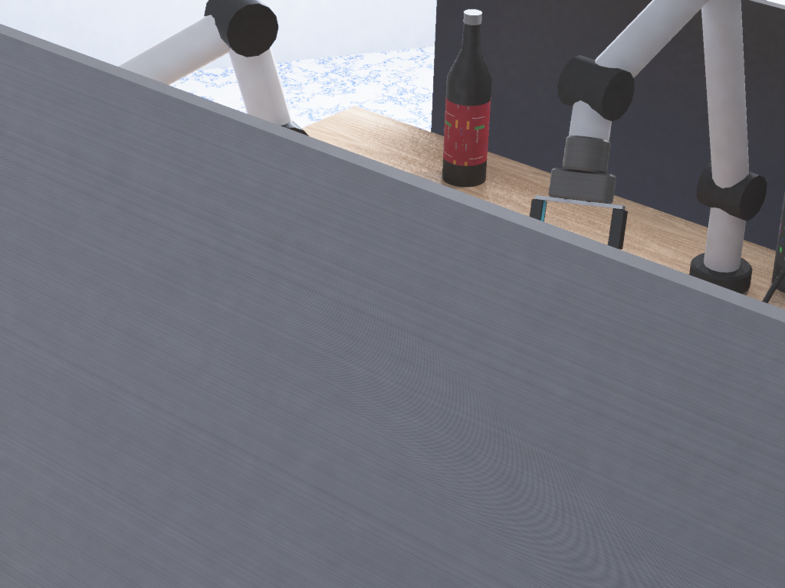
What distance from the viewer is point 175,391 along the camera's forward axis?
79.56 inches

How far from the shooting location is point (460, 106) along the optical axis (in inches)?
117.01

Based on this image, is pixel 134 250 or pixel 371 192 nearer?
pixel 371 192

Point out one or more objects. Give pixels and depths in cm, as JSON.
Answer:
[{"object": "bottle", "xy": [468, 110], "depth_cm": 297.3}]

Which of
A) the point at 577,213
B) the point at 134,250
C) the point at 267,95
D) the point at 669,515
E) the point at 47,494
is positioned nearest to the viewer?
the point at 669,515

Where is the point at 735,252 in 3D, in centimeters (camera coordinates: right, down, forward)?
(52.3, -6.4, 269.8)

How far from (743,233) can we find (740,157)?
140 mm

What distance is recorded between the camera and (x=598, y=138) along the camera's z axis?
7.902ft

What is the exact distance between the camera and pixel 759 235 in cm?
317.6

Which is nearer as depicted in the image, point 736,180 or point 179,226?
point 179,226

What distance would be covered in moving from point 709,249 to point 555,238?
3.872ft

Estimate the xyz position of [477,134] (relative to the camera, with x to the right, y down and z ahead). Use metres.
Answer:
(0.143, -0.271, 2.997)

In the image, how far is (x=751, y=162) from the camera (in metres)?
3.133

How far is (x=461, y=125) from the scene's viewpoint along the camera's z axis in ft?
9.803

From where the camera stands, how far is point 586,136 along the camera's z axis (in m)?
2.408

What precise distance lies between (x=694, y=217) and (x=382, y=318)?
5.271 feet

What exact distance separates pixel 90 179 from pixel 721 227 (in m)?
1.087

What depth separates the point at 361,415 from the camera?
1830mm
